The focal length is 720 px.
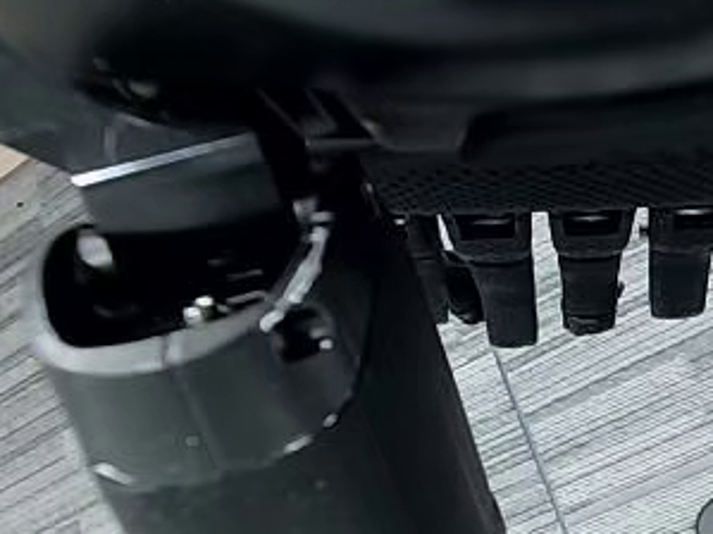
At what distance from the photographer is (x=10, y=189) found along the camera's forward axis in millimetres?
1194

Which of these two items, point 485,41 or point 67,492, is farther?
point 67,492

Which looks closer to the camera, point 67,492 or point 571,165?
point 571,165

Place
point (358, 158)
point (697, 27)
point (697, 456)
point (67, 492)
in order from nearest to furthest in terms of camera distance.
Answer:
point (697, 27) → point (358, 158) → point (697, 456) → point (67, 492)

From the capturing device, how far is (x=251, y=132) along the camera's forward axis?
0.067 metres

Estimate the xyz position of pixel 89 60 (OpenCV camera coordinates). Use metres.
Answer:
(-0.020, -0.015, 0.064)

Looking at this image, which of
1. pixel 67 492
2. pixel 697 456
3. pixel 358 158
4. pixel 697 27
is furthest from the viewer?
pixel 67 492

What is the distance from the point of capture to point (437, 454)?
0.080 m

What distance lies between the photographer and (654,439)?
0.588 m

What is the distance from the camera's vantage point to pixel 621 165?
82 mm

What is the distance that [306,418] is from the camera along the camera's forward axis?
0.066 meters

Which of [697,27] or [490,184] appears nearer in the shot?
[697,27]

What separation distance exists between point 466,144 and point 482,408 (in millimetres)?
641

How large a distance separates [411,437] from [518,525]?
0.619 m

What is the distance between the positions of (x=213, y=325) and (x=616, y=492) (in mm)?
612

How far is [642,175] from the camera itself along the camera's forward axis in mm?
84

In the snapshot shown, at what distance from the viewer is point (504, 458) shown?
66.1 centimetres

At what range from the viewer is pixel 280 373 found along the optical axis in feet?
0.212

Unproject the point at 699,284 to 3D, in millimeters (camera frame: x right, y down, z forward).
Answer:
(75, 3, 150)

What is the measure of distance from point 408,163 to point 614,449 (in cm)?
59.8

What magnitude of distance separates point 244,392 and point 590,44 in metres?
0.040

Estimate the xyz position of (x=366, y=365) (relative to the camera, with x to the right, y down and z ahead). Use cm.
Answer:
(0.1, 0.9, 7.0)
